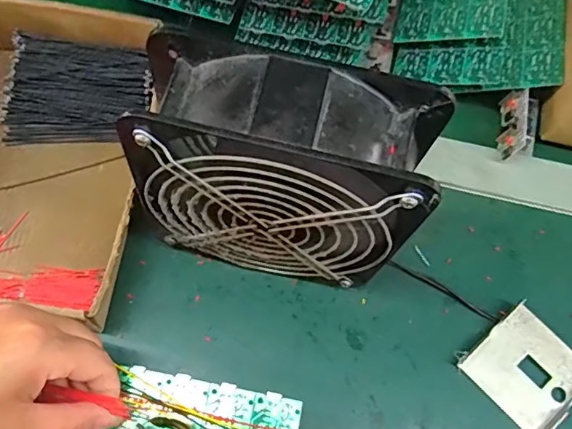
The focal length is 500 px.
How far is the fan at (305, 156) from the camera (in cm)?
29.2
